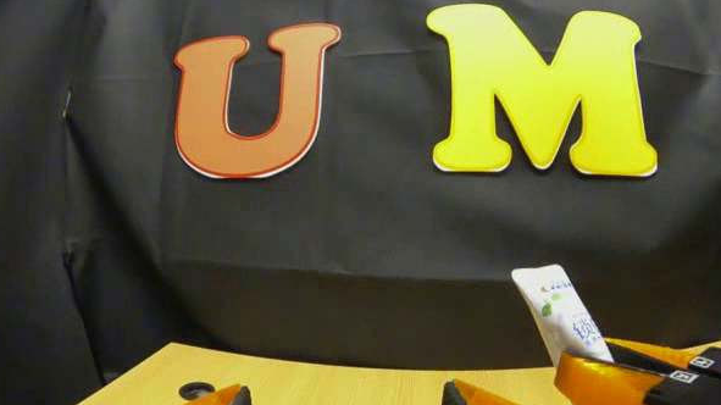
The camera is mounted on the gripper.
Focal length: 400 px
- How far off is point (242, 194) from whoever took this picture, in mm? Answer in JSON.
- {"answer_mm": 569}
- What distance is point (350, 122) from the camera at, in mm? Answer in JSON.
- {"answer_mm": 555}
- How far is point (400, 96) from me, looking through this camera, in mm? Answer in JSON.
- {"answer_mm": 548}
- is point (484, 301) behind point (166, 103) depth-wise
Answer in JSON.
- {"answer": false}
- So how far away from us is point (687, 295) in this picture, in mm? Answer in JSON.
- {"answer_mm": 458}
- From this vantage point, how far off is point (416, 377), in mm? Answer in JSON.
- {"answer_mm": 513}
